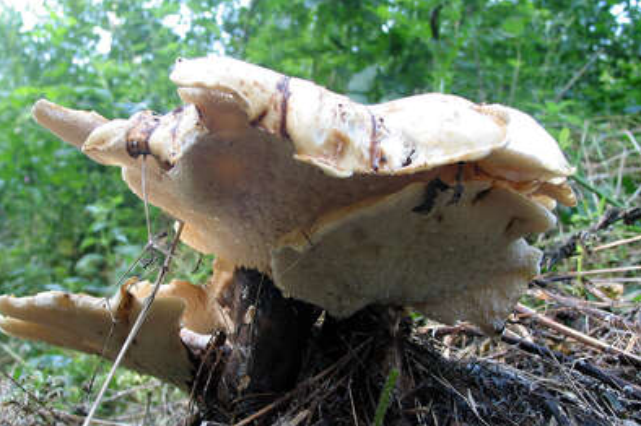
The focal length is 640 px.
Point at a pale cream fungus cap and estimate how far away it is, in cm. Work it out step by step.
Pixel: (337, 189)
Endpoints: (34, 116), (552, 223)
Apparent span = sqrt((552 - 34)**2 + (223 - 116)**2) = 529 px
True span ~ 23.0 cm
Depth = focal length * true span / apparent span = 640 * 23.0 / 529 = 27.8 cm
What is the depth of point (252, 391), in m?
0.350
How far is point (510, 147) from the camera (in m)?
0.250
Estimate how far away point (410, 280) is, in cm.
31.2
